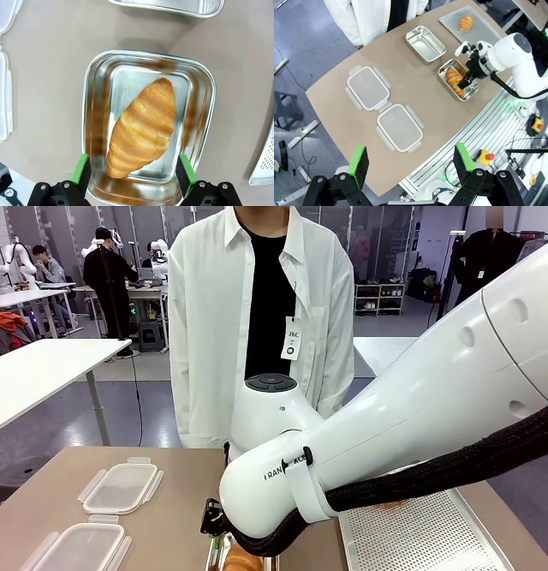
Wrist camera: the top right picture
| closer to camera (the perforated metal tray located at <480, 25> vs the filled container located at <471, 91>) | filled container |
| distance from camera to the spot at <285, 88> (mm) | 1451 |
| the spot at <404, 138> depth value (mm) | 644 |
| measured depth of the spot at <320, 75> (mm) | 1534 |
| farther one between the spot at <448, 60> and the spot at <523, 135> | spot at <523, 135> |
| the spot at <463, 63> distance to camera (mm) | 749 |
